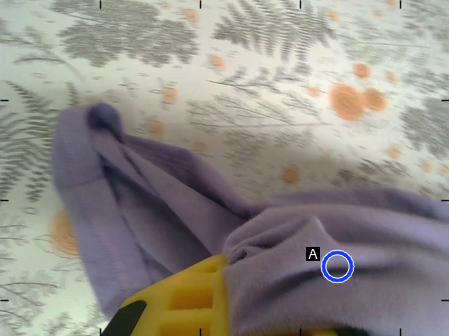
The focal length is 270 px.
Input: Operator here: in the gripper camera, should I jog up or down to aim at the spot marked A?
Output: up
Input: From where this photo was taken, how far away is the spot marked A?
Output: 7.8 centimeters
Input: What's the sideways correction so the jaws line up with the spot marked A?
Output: 3.0 centimeters to the right
